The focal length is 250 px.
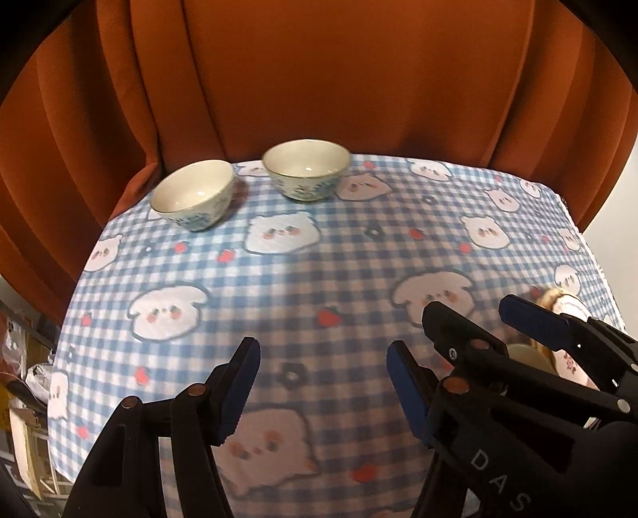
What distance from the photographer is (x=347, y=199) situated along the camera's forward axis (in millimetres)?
368

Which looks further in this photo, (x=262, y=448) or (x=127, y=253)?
(x=127, y=253)

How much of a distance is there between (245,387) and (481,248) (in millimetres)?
374

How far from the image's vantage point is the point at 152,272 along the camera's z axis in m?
0.282

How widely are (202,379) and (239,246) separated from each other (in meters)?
0.174

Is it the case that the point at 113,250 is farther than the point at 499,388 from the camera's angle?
Yes

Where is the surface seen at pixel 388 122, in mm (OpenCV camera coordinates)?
(130, -298, 388)

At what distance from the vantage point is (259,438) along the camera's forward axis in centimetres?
18.2

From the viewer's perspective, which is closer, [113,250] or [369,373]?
[369,373]

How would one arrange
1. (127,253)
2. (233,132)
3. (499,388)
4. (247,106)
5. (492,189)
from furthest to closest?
(492,189) > (233,132) > (247,106) > (127,253) > (499,388)

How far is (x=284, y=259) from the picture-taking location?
11.68 inches

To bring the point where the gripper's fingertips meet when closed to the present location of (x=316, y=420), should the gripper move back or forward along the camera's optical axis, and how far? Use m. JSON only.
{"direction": "forward", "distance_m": 0.065}

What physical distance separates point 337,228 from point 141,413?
0.306 metres

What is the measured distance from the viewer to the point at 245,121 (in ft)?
1.193

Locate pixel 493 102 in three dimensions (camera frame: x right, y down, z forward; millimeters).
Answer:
(352, -359, 305)

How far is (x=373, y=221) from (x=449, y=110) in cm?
30.4

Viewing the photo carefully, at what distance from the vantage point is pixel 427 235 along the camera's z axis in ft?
1.080

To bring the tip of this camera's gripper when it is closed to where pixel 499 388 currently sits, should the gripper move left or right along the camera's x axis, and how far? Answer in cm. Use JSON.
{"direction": "right", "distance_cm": 5.6}

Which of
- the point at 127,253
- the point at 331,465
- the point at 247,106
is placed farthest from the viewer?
the point at 247,106

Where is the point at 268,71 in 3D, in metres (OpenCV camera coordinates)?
(-0.084, -0.336, 0.285)

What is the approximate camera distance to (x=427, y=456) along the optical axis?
0.170 metres

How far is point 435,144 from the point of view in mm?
424

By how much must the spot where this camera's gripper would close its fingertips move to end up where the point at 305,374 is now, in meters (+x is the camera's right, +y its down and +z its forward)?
(-0.015, 0.056, 0.089)

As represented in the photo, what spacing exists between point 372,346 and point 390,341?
0.021m

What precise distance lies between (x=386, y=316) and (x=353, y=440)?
13.3 cm

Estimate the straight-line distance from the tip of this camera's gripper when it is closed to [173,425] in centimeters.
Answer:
8.9

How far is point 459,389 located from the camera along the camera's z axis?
2.20 inches
